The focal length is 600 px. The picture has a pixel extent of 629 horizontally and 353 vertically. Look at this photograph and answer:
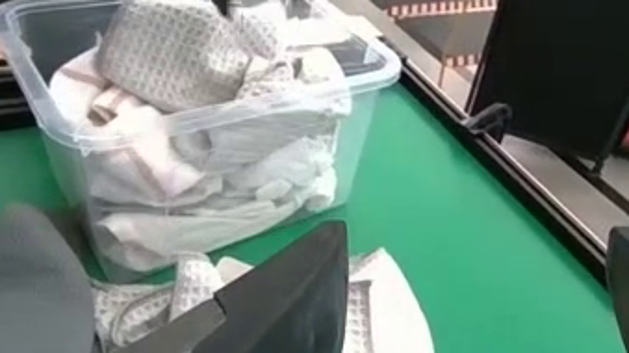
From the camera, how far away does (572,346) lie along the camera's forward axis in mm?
456

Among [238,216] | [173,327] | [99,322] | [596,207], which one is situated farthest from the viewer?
[596,207]

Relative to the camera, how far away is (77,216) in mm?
475

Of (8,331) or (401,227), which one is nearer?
(8,331)

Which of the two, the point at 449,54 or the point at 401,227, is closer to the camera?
the point at 401,227

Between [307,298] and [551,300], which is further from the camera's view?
[551,300]

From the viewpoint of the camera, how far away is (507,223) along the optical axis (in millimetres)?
566

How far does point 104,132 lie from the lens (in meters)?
0.385

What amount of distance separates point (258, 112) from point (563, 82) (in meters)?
1.814

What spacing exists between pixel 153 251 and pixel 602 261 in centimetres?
37.5

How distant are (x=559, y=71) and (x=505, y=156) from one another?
1.492 meters

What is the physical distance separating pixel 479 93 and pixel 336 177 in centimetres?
169.8

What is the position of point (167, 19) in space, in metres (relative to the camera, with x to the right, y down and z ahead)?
(-0.100, -0.110, 0.440)

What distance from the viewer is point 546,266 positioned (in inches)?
20.64

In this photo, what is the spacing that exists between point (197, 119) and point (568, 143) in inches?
78.06

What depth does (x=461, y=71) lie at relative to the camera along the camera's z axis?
2.597m

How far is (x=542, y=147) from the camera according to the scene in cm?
216.9

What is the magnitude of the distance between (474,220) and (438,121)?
0.170 meters

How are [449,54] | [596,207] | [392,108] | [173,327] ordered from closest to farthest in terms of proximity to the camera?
[173,327] < [392,108] < [596,207] < [449,54]

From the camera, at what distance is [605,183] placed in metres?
2.070

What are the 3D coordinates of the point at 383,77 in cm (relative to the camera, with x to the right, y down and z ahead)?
(5.5, -7.7, 46.4)

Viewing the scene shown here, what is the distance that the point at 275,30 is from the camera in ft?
1.504

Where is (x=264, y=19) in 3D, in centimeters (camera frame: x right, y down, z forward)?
(-3.5, -11.6, 45.2)
